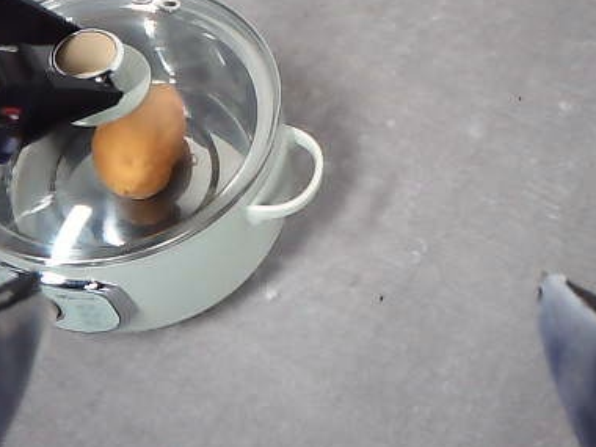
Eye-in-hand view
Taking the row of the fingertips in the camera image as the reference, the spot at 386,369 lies below it.
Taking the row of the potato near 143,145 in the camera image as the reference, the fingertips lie below it.
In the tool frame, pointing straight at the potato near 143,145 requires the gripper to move down.
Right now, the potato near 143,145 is 0.40 m from the gripper tips.
